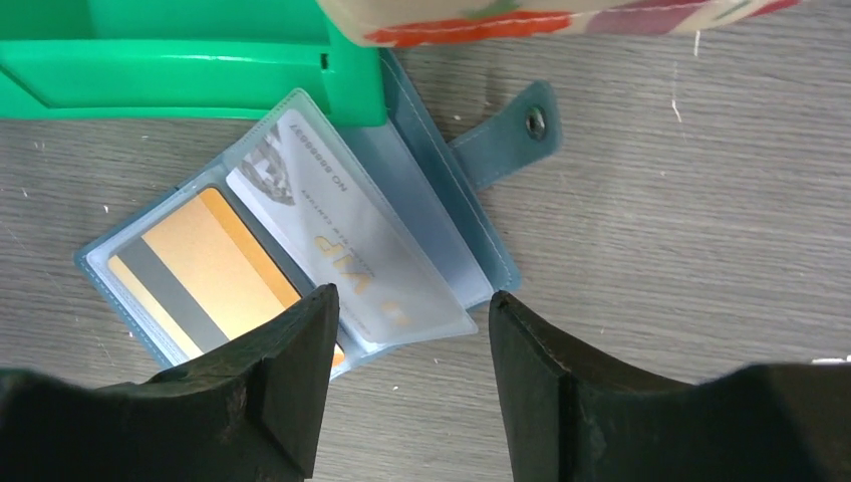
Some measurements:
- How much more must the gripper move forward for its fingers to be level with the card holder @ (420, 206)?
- 2.9 centimeters.
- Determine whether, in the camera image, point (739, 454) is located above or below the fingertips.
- Below.
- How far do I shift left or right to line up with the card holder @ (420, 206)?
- 0.3 centimeters to the right.
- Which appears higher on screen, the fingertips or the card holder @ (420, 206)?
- The card holder @ (420, 206).
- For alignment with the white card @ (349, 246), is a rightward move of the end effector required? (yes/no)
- No.
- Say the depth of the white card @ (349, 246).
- 15.2 centimeters.
